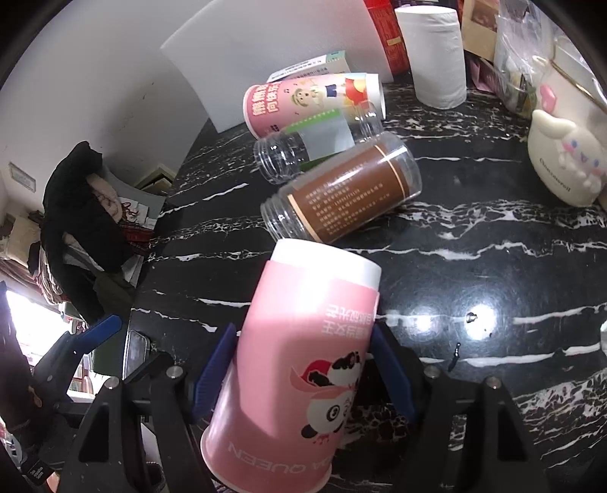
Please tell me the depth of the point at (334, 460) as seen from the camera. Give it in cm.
It's about 13.2 cm away.
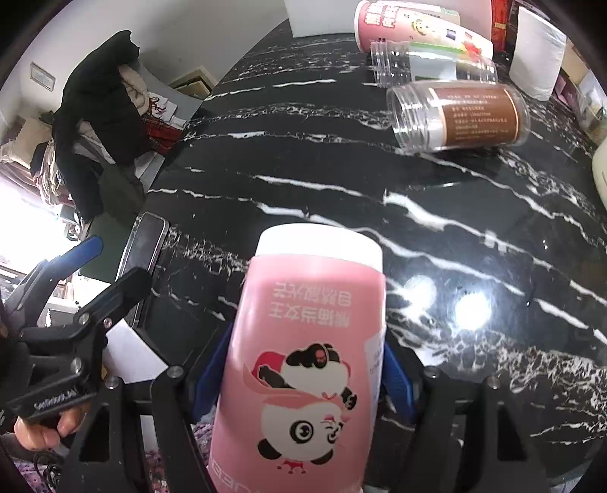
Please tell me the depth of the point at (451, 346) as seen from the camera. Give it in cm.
It's about 12.6 cm away.
